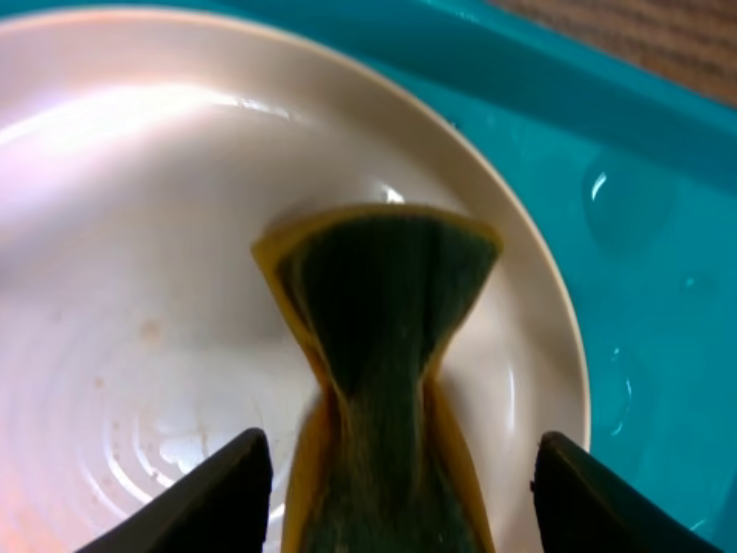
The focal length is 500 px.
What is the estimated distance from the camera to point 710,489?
5.83 inches

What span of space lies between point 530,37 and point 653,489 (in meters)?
0.135

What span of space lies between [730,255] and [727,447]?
61 mm

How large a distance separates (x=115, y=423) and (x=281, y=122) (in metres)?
0.085

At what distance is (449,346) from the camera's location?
130mm

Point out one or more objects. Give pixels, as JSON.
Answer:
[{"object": "sponge", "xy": [381, 354]}]

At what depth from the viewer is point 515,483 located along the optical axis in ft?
0.446

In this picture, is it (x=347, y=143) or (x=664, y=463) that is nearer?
(x=347, y=143)

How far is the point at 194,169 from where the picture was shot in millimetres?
121

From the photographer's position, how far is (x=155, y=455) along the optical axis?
0.427 ft

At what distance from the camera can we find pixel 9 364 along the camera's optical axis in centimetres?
12.5

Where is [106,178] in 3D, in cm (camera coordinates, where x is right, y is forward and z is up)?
(-6.1, 12.0, 2.3)

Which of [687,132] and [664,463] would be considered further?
[664,463]

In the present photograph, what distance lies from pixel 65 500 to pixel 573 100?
0.164 metres

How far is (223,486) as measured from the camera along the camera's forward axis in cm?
7.4

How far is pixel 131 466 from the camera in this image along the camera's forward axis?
0.427 feet

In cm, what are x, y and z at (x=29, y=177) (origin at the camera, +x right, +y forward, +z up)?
(-7.8, 11.9, 2.3)
